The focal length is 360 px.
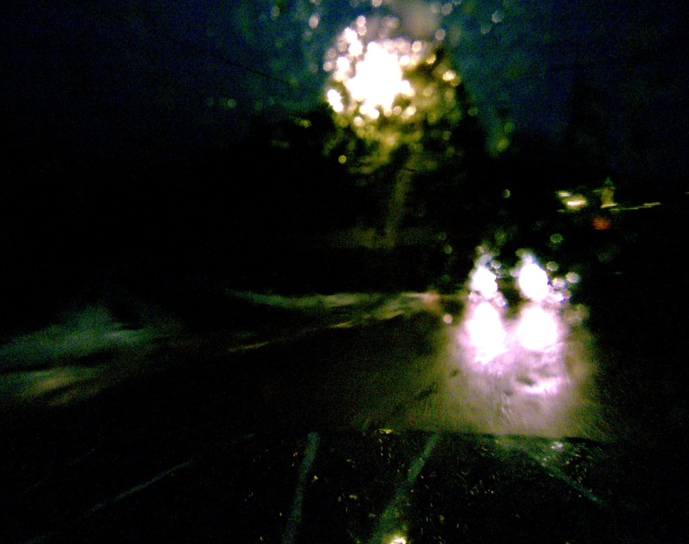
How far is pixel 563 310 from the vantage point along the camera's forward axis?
9686mm

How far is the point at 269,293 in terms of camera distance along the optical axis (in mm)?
12817

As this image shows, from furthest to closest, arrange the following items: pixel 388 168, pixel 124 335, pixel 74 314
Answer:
pixel 388 168, pixel 74 314, pixel 124 335

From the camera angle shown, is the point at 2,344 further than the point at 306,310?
No

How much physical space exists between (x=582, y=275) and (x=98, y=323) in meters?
19.2

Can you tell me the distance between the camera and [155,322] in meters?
9.01

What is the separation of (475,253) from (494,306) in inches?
267

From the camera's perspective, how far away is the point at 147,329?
8.03 meters

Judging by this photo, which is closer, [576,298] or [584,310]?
[584,310]

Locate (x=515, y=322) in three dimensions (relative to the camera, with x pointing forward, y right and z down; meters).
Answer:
(11.20, 4.95, 1.45)

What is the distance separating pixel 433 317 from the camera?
875 centimetres

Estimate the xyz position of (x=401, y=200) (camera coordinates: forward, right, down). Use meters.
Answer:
(12.81, 1.98, -2.54)

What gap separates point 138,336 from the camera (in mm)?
7366

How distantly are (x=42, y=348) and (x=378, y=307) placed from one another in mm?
7264

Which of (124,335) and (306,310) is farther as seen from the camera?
(306,310)

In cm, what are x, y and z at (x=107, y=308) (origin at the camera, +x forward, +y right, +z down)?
(1079, -734, 113)

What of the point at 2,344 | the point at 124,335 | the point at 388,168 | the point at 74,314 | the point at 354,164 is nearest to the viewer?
the point at 2,344

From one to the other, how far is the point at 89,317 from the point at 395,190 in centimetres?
980

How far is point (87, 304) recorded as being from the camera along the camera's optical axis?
11.1 meters

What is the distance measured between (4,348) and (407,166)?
1186cm

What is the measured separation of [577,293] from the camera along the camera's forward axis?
1273cm

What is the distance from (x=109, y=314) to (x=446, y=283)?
11935mm

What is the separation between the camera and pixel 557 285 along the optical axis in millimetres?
11039
